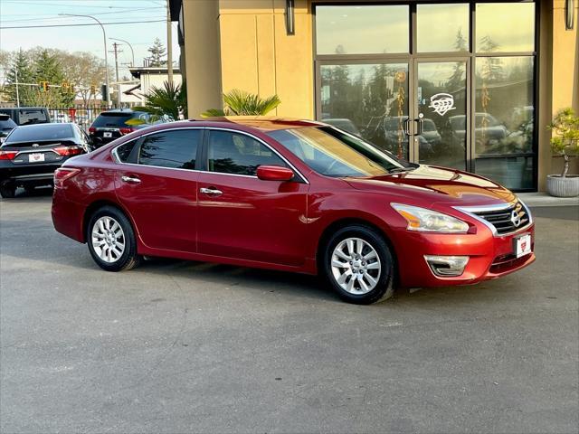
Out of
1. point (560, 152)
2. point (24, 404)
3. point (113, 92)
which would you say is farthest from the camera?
point (113, 92)

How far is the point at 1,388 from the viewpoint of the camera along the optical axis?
15.1 feet

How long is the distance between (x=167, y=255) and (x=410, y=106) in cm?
689

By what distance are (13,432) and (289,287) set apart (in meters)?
3.46

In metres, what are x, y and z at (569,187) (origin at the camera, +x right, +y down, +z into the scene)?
(4.73, -0.50, 12.39)

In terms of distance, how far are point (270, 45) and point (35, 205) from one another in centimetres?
542

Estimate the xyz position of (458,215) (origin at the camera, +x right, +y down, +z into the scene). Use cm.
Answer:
(136, -1, 591)

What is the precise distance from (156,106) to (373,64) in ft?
14.0

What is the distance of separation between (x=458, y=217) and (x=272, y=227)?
5.46 ft

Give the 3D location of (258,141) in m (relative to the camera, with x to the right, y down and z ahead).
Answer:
(-0.29, -0.71, 6.86)

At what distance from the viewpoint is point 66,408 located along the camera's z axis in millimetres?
4242

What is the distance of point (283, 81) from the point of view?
41.9 feet

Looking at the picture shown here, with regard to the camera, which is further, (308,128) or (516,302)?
(308,128)

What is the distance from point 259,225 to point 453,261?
180 centimetres

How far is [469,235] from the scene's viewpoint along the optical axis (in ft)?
19.3

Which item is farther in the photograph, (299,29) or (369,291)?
(299,29)

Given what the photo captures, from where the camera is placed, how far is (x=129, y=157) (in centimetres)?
766

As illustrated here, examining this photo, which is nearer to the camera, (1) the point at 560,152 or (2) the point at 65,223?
(2) the point at 65,223

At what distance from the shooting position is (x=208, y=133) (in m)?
7.19

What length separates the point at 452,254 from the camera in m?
5.89

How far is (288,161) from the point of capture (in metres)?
6.62

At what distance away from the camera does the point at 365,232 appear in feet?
20.1

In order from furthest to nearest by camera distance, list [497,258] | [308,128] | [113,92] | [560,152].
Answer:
[113,92] → [560,152] → [308,128] → [497,258]
